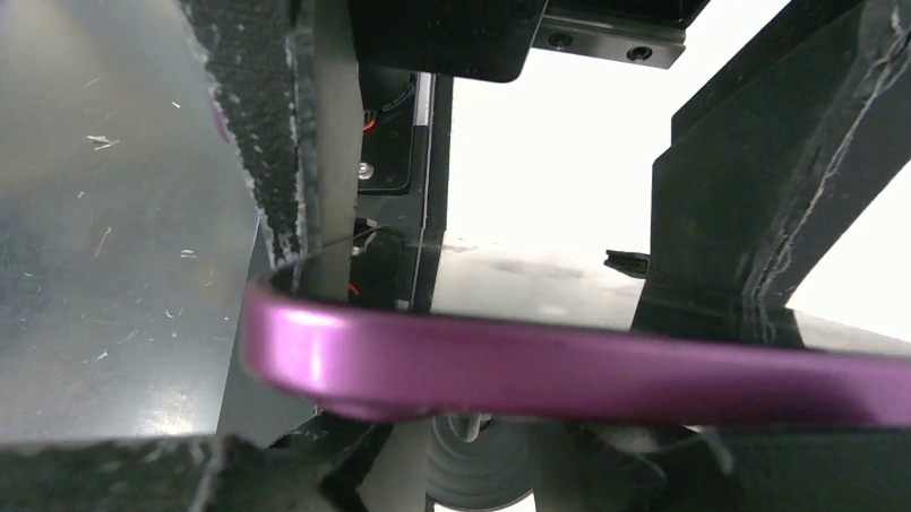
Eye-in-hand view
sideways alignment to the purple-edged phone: right: 6 millimeters
